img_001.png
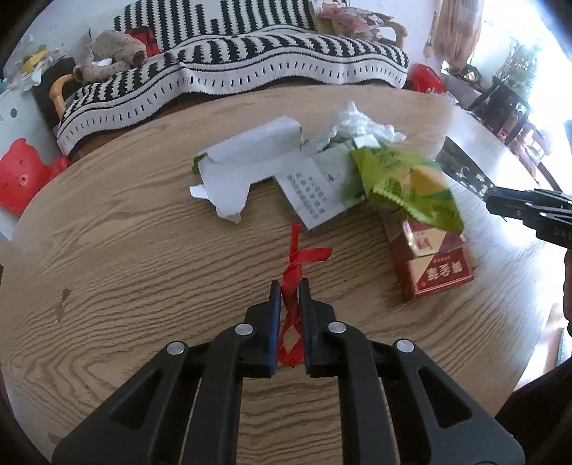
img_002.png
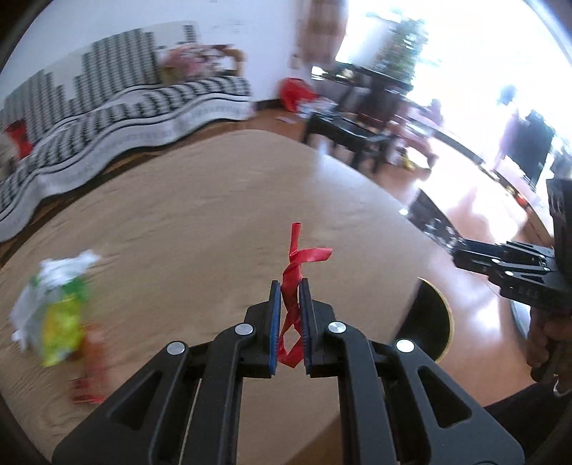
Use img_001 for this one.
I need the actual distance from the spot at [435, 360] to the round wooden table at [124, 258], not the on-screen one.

26.8 centimetres

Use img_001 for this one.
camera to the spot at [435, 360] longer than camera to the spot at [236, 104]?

no

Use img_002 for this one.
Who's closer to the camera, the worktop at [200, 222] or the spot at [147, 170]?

the worktop at [200, 222]

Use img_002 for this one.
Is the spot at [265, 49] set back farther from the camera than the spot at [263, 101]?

no

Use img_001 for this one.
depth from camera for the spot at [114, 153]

24.7 centimetres

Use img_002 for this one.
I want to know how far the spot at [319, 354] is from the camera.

6.7 centimetres

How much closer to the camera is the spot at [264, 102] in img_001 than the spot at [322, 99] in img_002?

179.1 centimetres

